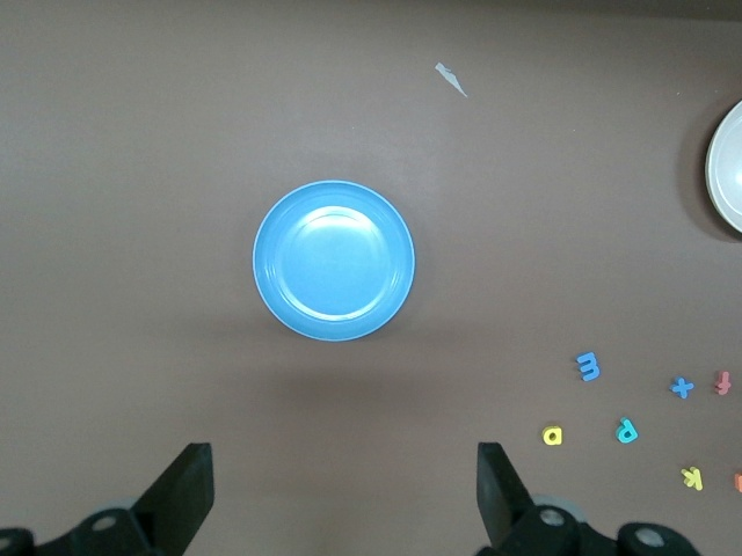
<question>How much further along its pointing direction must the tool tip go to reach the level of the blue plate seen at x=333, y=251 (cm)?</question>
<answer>40.8 centimetres</answer>
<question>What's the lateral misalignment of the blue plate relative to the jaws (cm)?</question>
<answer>4.2 centimetres left</answer>
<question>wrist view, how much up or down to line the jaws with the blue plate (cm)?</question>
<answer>6.6 centimetres up</answer>
